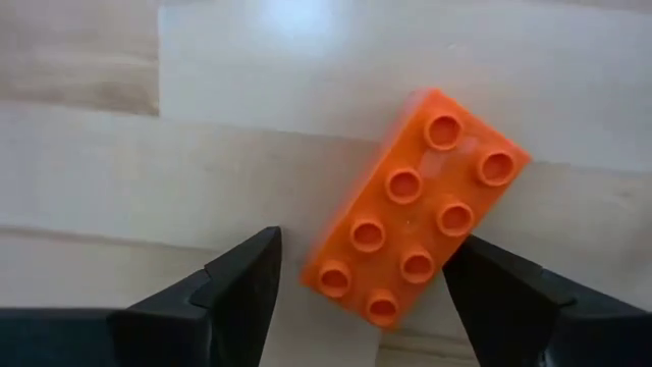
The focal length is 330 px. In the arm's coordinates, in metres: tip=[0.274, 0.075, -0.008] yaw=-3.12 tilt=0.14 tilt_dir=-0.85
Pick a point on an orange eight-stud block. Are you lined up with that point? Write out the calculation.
Orange eight-stud block: at (414, 208)
Going straight down, the gripper lands at: (361, 242)
Offset right in the picture ≈ 0.012 m
Offset up in the picture ≈ 0.020 m
Picture right, in the arm's axes = (cos(yaw), sin(yaw)) = (cos(-3.12), sin(-3.12)) = (-1.000, -0.022)
Picture up, in the arm's axes = (-sin(yaw), cos(yaw)) = (0.022, -1.000)
Move = offset right × picture right + offset up × picture up = 0.012 × (-1.000, -0.022) + 0.020 × (0.022, -1.000) = (-0.012, -0.020) m
Target = tip + move = (0.274, 0.075) + (-0.012, -0.020) = (0.262, 0.055) m
Length of the move = √((-0.012)² + (-0.020)²) = 0.023 m
Lined up (within 0.02 m)? 0.023 ≥ 0.02, so no
